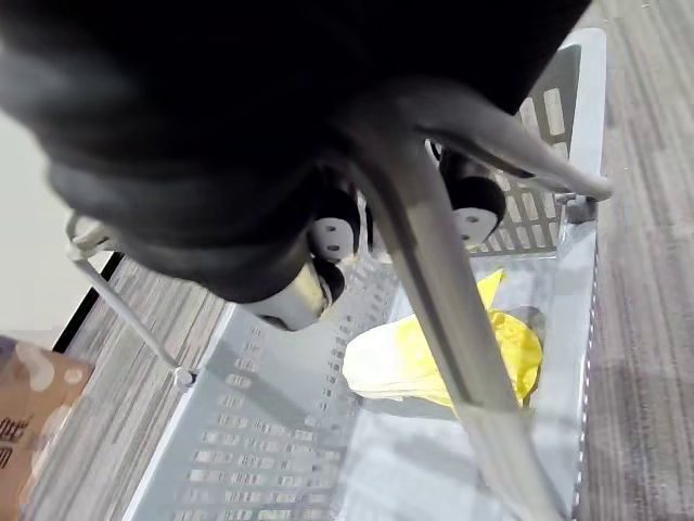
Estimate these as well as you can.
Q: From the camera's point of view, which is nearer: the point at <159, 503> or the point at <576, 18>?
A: the point at <576, 18>
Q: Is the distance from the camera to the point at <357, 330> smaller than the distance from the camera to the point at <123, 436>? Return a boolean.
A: true
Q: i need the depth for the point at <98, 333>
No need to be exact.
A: 1387 mm
